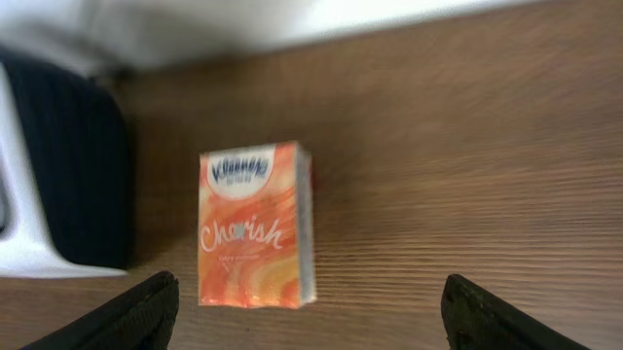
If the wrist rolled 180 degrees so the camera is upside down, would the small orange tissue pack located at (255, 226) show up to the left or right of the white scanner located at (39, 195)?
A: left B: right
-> A
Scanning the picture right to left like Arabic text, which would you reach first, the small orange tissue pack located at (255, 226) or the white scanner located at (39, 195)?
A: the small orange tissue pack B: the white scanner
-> A
